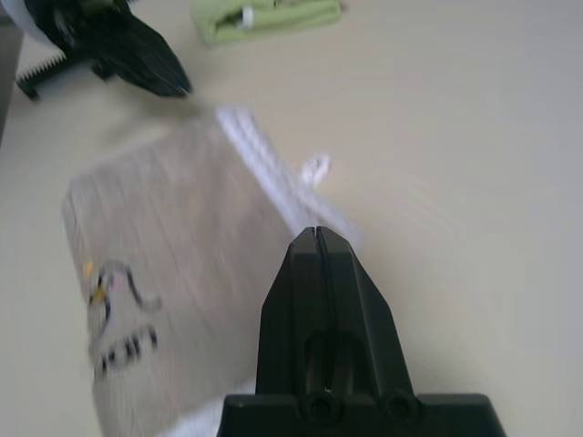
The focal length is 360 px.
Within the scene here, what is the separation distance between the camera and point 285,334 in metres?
0.08

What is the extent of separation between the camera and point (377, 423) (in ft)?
0.21

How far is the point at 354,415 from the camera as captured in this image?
0.205ft

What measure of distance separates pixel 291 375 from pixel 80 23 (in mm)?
269

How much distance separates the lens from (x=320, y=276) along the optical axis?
0.307 ft

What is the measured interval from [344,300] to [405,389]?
0.02 meters

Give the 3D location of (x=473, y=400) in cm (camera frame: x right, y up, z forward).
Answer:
(3.3, -3.3, 6.3)

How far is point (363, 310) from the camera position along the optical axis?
8.5 centimetres

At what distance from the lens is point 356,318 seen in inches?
3.25

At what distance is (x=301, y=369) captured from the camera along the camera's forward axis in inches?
2.90

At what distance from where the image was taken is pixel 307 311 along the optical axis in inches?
3.30

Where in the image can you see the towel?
(174, 247)

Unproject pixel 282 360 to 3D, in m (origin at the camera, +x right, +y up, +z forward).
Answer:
(-0.001, -0.031, 0.077)

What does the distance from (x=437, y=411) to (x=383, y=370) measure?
0.01 metres
